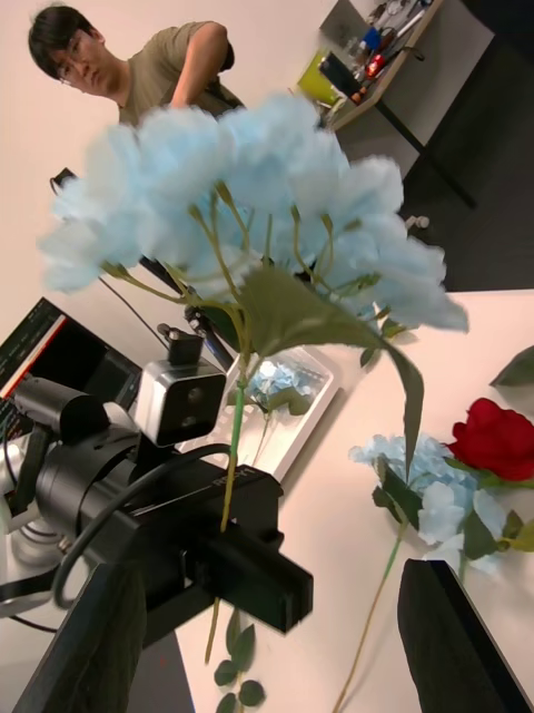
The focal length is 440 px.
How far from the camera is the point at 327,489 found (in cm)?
65.6

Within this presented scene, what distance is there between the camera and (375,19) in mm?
2414

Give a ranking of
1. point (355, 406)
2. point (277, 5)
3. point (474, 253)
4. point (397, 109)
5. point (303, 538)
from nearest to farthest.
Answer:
point (303, 538) → point (355, 406) → point (474, 253) → point (277, 5) → point (397, 109)

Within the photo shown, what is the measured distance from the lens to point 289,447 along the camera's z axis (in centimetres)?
73.3

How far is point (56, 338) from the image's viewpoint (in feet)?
6.732

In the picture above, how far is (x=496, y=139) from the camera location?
221.4 centimetres

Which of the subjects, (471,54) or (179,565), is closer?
(179,565)

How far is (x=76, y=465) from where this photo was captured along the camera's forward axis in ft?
0.905

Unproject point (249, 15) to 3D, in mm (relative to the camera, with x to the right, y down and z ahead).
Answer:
(-59, -1731, 2183)

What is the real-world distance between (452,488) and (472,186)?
219.0 cm

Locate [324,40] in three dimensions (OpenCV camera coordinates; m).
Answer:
(0.339, -1.714, 2.337)

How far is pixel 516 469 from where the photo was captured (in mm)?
393

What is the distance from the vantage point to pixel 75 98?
2065mm

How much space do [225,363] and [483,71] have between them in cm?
286.2

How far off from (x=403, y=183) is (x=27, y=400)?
9.814 feet

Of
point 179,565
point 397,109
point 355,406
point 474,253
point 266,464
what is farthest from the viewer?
point 397,109

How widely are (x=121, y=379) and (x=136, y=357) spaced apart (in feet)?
0.698

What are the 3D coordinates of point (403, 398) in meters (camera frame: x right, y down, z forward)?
(0.205, 0.058, 0.632)

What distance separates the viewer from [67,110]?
2.066 m

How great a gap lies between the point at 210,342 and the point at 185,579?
102.0 centimetres

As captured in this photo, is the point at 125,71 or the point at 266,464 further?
the point at 125,71

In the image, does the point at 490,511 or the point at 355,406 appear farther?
the point at 355,406

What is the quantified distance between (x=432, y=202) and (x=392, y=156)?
1.820 feet
